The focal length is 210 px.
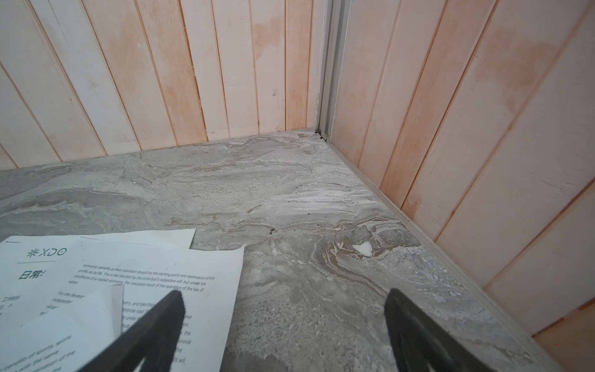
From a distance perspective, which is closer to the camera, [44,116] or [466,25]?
[466,25]

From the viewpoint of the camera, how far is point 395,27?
0.312 meters

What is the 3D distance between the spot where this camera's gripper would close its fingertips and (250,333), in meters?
0.108

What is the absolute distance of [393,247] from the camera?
24.0 centimetres

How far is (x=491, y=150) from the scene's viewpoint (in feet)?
0.745

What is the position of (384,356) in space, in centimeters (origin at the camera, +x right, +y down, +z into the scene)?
(8.0, 12.8, 16.3)

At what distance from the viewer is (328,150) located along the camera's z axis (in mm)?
411

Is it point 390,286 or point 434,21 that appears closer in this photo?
point 390,286

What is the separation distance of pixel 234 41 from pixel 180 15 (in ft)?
0.308

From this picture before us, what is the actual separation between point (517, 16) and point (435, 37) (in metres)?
0.079

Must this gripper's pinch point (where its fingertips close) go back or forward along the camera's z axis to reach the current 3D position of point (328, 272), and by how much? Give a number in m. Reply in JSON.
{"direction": "forward", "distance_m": 0.122}

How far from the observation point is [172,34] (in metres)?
0.367

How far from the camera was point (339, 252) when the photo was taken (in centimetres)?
23.4

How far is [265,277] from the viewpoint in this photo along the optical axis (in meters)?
0.211

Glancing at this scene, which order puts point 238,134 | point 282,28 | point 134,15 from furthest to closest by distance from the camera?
point 238,134 → point 282,28 → point 134,15

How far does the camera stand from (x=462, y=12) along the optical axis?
231 mm

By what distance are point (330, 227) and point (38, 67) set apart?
517 millimetres

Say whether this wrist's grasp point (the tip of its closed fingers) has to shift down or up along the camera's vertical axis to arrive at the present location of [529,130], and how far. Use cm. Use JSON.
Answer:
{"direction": "up", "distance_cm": 9.7}

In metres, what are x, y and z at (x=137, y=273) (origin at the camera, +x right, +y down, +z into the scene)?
(-0.150, 0.088, 0.215)

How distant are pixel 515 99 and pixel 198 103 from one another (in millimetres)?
470

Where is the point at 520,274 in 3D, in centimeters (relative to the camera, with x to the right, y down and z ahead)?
(25.1, 9.1, 21.9)

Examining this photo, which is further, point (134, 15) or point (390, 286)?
point (134, 15)

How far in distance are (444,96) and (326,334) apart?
293 millimetres

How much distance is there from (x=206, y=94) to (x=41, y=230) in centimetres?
31.7

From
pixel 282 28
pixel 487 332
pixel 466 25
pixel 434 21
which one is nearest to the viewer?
pixel 487 332

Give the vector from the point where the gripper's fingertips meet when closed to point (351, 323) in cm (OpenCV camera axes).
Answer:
(6.0, 6.4, 8.6)

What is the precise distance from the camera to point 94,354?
16.2 cm
